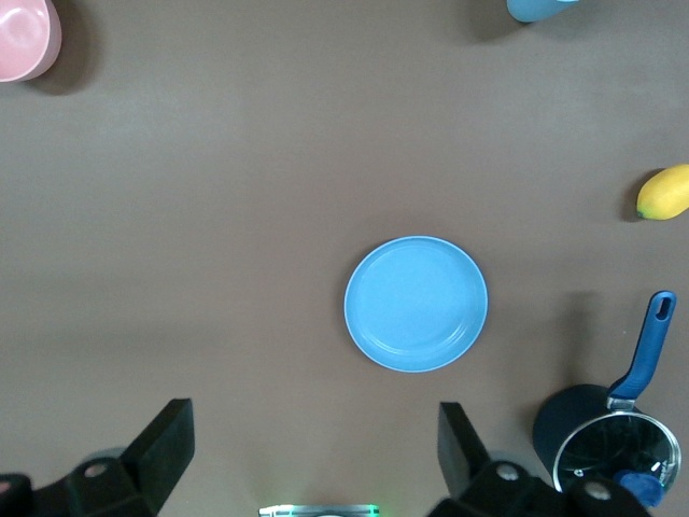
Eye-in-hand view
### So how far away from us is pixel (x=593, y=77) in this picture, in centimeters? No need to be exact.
53cm

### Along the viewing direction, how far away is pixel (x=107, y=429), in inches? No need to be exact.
25in

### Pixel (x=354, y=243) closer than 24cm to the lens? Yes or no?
No

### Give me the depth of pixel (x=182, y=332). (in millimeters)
610mm

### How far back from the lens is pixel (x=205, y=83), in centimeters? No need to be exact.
54cm

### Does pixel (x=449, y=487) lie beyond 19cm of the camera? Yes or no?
No

